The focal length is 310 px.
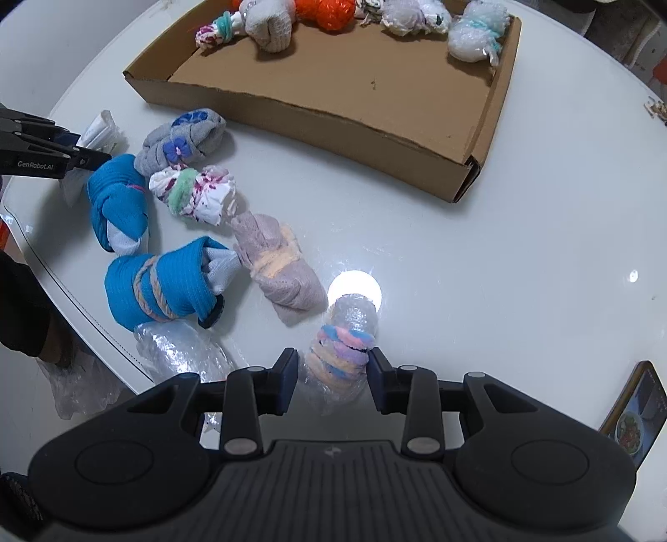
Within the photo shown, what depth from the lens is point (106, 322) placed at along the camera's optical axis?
17.0cm

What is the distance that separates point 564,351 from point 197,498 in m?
0.173

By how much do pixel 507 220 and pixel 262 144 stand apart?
15.2 centimetres

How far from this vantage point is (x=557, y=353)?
133 mm

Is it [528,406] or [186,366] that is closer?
[528,406]

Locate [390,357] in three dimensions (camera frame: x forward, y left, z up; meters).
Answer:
(0.146, -0.025, -0.034)

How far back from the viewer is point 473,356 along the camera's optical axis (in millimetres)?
139

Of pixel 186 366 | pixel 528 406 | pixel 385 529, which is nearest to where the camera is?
pixel 385 529

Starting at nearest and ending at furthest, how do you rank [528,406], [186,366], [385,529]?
[385,529], [528,406], [186,366]

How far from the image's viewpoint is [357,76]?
0.173 m

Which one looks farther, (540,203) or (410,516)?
(540,203)

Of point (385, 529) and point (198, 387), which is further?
point (198, 387)

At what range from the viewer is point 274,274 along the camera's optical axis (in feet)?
0.464

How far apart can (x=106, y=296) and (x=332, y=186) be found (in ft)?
0.564

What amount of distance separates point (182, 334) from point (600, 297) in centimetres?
24.1

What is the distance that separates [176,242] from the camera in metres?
0.169

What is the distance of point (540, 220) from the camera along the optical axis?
0.146 meters

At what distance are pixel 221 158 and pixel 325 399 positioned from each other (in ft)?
0.517

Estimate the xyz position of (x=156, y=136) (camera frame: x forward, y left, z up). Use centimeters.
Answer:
(16.0, 12.1, 10.0)

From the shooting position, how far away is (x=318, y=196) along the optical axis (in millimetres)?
163

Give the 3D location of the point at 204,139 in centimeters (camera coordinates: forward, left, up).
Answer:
(15.9, 8.2, 9.0)

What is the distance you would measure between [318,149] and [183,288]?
0.109 m

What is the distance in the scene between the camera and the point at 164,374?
14.3 centimetres
